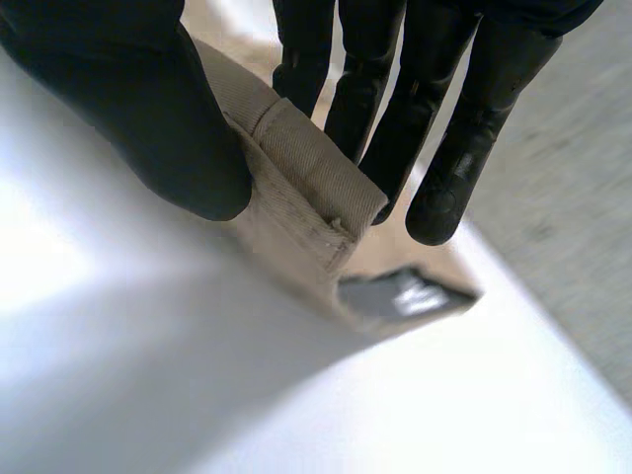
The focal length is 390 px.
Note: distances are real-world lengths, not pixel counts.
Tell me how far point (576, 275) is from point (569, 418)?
20.0cm

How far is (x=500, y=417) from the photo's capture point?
1.169 ft

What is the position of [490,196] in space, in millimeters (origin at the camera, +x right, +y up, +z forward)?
(271, 58, 591)

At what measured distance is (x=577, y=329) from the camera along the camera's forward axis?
534 millimetres

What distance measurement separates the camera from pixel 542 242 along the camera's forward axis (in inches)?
21.72

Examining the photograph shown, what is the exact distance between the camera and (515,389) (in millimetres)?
399

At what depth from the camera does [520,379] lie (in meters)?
0.416

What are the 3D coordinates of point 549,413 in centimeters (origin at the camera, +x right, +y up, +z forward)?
(25.0, -18.9, 40.6)

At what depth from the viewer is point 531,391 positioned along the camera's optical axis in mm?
413

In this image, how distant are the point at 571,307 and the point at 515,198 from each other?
0.554 ft

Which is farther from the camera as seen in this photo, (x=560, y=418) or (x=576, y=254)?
(x=576, y=254)

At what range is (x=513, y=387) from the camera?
1.309ft

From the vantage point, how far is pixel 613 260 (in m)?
0.503

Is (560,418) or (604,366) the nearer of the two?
(560,418)

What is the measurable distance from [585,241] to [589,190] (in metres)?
0.069

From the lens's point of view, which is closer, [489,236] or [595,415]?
[595,415]

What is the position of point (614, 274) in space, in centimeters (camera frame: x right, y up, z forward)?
(39.5, -5.3, 50.3)

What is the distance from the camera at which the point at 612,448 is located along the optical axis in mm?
424

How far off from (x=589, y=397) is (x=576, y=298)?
129 mm

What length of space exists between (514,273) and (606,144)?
8.13 inches

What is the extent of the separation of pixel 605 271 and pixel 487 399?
0.289 meters
